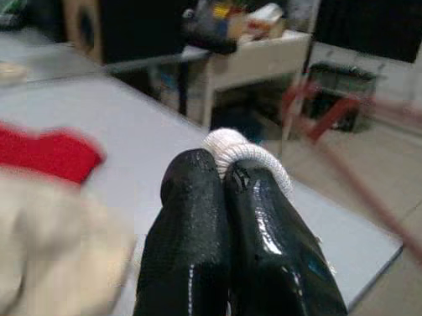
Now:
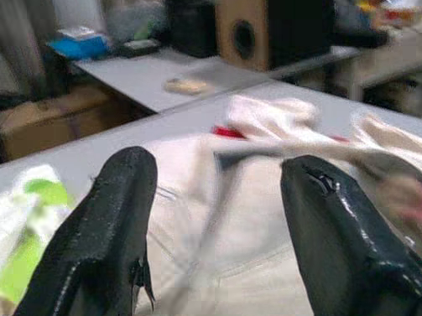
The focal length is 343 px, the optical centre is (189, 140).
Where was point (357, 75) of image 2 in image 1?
[212, 78]
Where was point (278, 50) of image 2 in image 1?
[117, 43]
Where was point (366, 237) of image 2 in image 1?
on the gripper
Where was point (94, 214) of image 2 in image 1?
on the gripper
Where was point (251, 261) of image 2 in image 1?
out of view
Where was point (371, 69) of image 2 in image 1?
[225, 75]
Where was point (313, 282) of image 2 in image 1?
on the gripper
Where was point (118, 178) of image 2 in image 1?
on the gripper
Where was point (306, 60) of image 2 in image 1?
[150, 57]
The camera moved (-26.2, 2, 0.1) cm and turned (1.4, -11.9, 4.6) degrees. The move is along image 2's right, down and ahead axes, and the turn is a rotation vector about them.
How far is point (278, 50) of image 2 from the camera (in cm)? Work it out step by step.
In image 1: (117, 43)
Lens distortion: small
Corrected for the turn = (117, 43) rotated by (-1.4, 11.9, -4.6) degrees = (182, 57)
Disparity in x = 182 − 278 = -96 px
Pixels from centre = 182 − 189 = -7 px
Depth = (focal length × move right − pixels from centre × move ahead) / disparity = (343 × (-26.2) − (-7) × 0.1) / (-96) = (-8986.6 − (-0.7)) / (-96) = -8985.9 / (-96) = 93.6 cm
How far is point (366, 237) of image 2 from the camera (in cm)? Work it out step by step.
In image 1: it moves with the camera, so can't triangulate
Depth ≈ 6.2 cm
